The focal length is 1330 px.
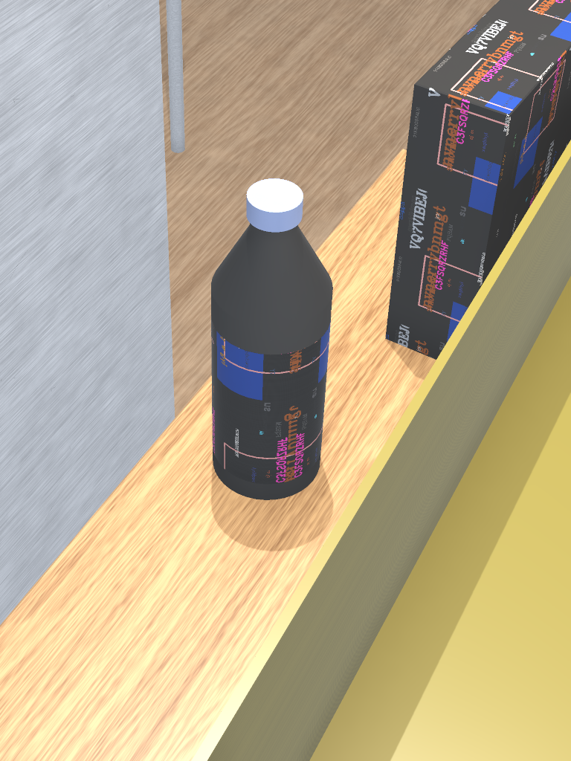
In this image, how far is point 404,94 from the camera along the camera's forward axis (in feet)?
9.37

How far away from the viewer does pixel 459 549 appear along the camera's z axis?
79.6 cm

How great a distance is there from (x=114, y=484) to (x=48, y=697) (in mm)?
707

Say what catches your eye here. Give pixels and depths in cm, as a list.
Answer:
- box [476, 161]: 79.9 cm

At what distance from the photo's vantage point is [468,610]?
764 millimetres

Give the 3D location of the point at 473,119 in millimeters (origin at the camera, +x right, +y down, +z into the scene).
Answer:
(111, -154, 781)

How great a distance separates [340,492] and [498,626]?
13.3 cm

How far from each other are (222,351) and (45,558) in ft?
2.12

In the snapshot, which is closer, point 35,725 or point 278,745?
point 278,745

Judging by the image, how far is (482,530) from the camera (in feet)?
2.65

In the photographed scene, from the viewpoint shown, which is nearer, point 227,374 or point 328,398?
point 227,374

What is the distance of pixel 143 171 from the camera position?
1.23 m

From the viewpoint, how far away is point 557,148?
895mm

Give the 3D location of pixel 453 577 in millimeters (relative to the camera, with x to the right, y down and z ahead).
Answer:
(98, 116, 781)

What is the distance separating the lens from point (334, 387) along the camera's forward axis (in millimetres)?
896

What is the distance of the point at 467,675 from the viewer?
2.404 ft

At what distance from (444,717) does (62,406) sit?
24.84 inches

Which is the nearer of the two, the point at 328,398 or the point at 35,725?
the point at 35,725
